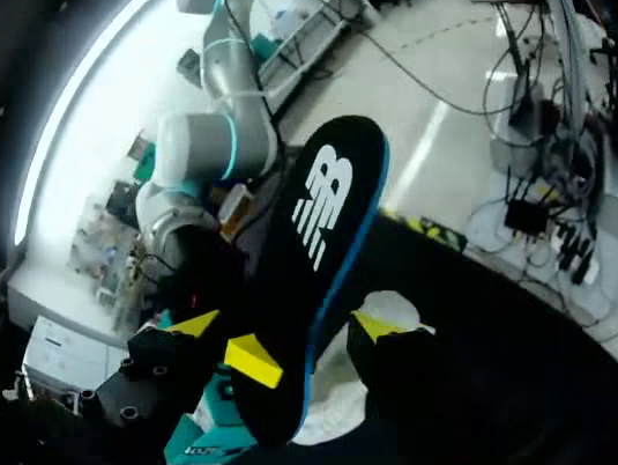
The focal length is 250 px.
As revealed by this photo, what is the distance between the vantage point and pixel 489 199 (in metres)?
0.864

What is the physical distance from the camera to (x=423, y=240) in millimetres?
362

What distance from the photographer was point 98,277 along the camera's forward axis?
2.367 meters

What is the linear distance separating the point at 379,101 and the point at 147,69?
251.1cm

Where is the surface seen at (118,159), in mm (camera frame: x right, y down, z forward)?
(-2170, -827, 2077)

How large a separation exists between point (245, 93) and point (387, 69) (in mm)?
2219

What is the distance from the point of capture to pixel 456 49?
52.48 inches

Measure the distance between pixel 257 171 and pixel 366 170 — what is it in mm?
277

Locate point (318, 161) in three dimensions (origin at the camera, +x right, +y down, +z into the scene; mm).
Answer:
(5, -37, 124)

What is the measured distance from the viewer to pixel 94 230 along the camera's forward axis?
2.171m

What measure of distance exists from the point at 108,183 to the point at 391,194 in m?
2.937

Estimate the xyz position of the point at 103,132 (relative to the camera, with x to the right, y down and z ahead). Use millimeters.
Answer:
(-2311, -1121, 1857)

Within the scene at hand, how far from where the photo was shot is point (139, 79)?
6.025 ft

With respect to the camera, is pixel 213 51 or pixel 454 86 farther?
pixel 454 86

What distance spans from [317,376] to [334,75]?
306.3cm

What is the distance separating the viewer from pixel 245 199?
224.2 centimetres

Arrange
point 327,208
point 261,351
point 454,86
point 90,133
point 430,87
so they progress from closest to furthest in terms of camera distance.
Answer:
point 327,208 < point 261,351 < point 454,86 < point 430,87 < point 90,133

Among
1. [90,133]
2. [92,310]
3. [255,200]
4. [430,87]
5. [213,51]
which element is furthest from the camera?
[92,310]

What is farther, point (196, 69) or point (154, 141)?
point (154, 141)

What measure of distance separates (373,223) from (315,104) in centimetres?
249.3

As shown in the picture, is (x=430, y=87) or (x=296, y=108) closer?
(x=430, y=87)

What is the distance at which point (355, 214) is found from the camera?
104mm

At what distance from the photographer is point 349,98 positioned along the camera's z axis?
210.5cm
